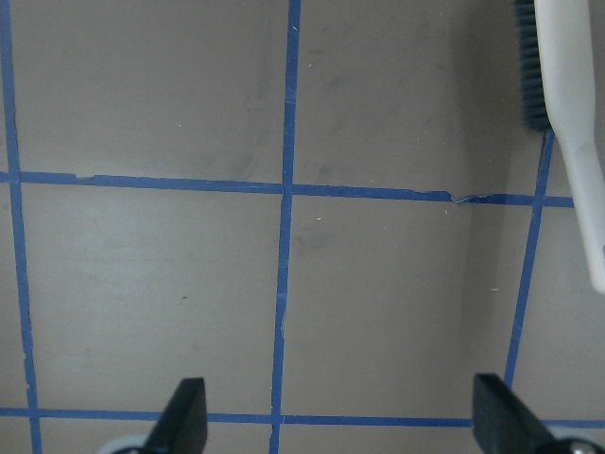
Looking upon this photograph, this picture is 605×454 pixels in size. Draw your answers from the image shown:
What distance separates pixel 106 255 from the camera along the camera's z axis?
1.347ft

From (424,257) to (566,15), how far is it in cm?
22.8

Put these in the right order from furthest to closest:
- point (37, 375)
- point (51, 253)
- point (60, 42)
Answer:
point (37, 375) > point (51, 253) > point (60, 42)

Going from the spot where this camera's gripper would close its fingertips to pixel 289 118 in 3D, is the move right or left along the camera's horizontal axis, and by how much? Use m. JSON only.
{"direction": "left", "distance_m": 0.027}

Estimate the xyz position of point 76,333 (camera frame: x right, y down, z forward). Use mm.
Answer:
(-227, 107, 426)

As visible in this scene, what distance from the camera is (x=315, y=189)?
404 mm

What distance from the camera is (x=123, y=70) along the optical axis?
14.81 inches

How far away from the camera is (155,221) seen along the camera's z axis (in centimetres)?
40.5

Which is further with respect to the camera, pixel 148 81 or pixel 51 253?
pixel 51 253

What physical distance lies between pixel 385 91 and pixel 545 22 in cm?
13.1

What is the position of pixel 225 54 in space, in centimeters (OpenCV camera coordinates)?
(-7.1, -14.6, 37.6)

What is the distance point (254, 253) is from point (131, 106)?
17.0 centimetres

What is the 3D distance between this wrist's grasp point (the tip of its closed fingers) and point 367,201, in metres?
0.265

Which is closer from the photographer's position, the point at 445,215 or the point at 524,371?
the point at 445,215

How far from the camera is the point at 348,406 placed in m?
0.454

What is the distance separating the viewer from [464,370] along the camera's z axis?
0.450 metres

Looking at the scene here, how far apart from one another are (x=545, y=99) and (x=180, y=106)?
12.00 inches

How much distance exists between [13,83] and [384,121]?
32.5 cm

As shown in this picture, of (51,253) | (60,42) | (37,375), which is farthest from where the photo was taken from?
(37,375)

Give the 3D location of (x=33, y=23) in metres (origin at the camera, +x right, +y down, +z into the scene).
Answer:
(-0.232, -0.169, 0.365)

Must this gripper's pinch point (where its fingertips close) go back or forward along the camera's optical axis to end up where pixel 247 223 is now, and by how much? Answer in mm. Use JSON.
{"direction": "forward", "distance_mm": 249}

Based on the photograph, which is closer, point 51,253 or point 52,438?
point 51,253

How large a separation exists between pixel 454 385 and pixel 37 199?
44.5cm

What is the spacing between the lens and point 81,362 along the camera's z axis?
0.433 meters

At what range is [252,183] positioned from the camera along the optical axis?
0.401 m

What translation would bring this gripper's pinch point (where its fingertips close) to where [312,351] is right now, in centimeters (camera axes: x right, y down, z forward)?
(-0.7, 6.8, 28.0)

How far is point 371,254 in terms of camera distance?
0.420m
